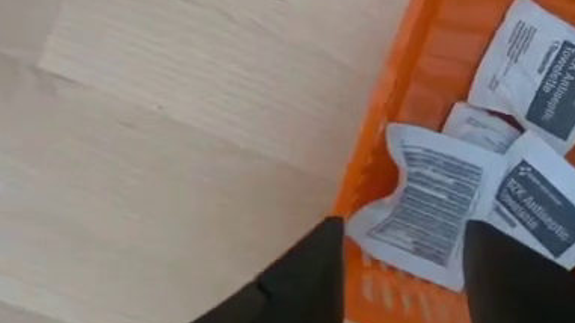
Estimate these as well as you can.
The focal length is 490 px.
In terms of distance to the camera, which is greater: the spot at <566, 106> or the spot at <210, 46>? Answer: The spot at <210, 46> is the more distant one.
Which is farther from the spot the photo was taken from, the spot at <353, 302> or the spot at <326, 150>? Answer: I think the spot at <326, 150>.
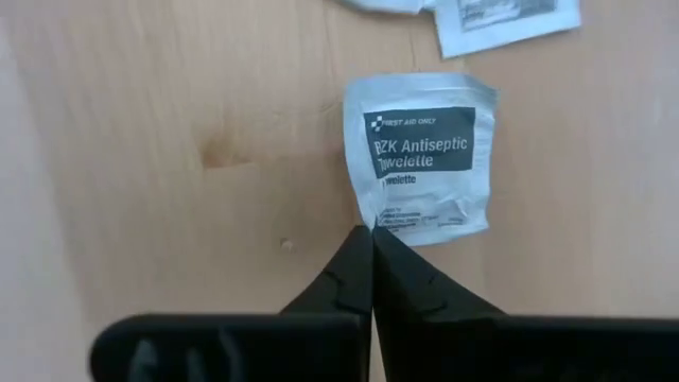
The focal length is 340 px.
In terms of distance to the camera, which is greater: the spot at <493, 291> or the spot at <353, 256>? Answer: The spot at <493, 291> is the more distant one.
Which is farther from the spot the photo was taken from, the spot at <346, 245> or the spot at <569, 67>? Answer: I think the spot at <569, 67>.
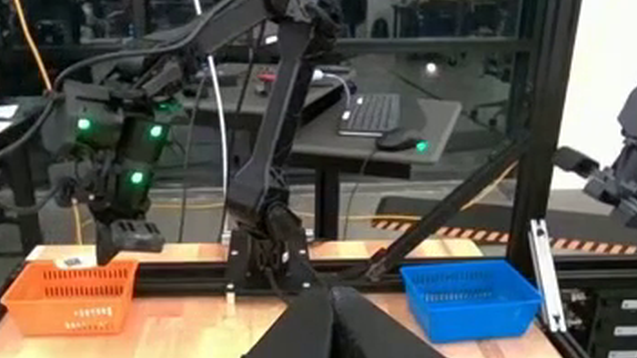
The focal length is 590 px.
In terms of distance to the camera, which is greater: the spot at <594, 120> or the spot at <324, 133>? Answer: The spot at <594, 120> is the more distant one.
Which is farther from the spot the photo was taken from, the spot at <70, 37> or the spot at <353, 166>? Answer: I think the spot at <70, 37>.
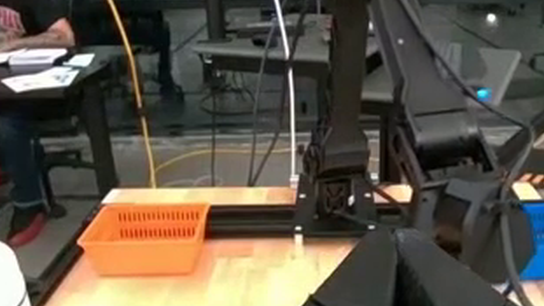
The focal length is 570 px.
In terms of distance to the camera, which is greater: the spot at <329, 250> or the spot at <238, 177>? Answer: The spot at <238, 177> is the more distant one.
Which is farther from the spot the photo was taken from, the spot at <443, 154> or the spot at <4, 37>? Answer: I think the spot at <4, 37>.
